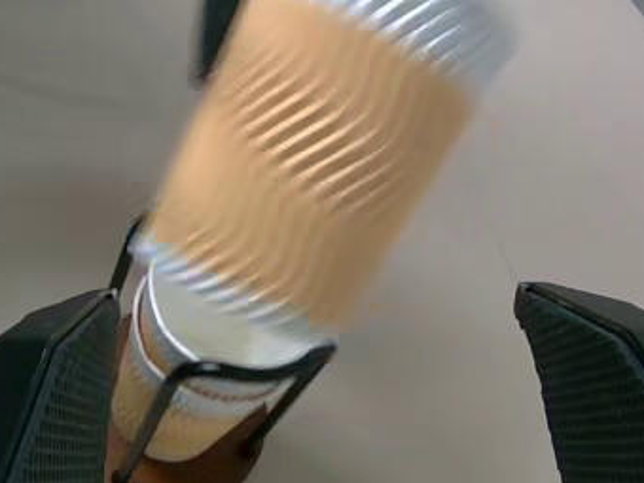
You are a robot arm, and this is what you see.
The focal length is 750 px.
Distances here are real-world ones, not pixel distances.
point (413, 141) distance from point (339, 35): 3.4 centimetres
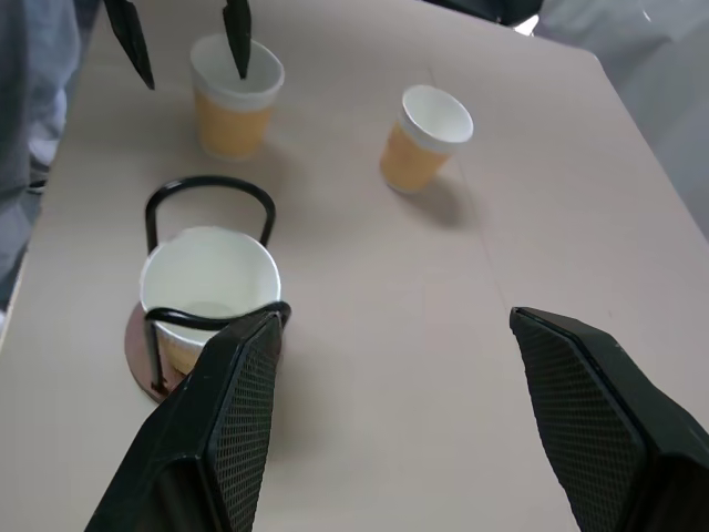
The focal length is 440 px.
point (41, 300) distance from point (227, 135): 17.6 centimetres
